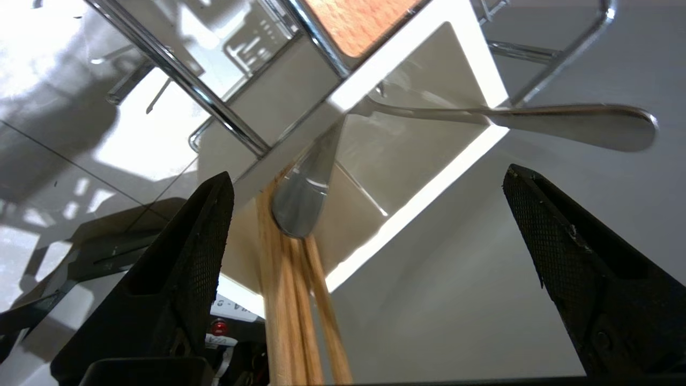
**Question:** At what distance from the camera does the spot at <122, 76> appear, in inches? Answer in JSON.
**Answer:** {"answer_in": 24.6}

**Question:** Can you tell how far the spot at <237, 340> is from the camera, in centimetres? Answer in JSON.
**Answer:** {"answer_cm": 62.0}

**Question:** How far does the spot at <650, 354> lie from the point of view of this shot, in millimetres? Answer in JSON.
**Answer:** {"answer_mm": 64}

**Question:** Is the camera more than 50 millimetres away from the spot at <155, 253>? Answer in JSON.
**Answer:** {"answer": true}

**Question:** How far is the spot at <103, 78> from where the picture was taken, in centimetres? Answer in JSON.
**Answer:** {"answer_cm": 61.5}

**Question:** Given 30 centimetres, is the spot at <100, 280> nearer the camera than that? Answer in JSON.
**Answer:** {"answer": false}

